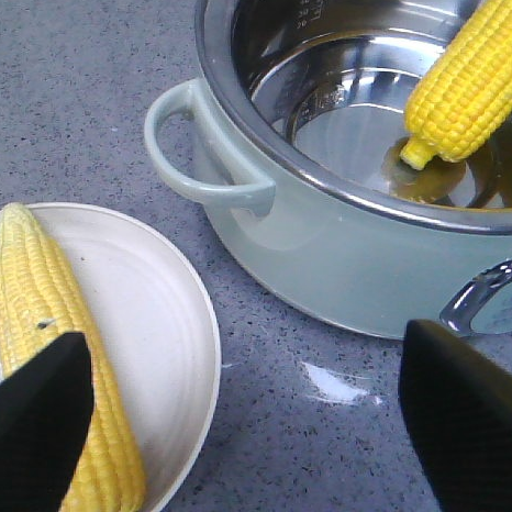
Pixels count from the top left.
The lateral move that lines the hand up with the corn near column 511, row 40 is 14.3 cm to the right.
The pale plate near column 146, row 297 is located 21.2 cm from the end effector's fingertips.
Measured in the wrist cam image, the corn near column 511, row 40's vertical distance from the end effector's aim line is 5.6 cm up.
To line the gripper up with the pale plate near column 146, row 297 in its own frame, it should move 5.6 cm to the left and 8.7 cm down.
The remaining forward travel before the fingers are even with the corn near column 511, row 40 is 20.3 cm.
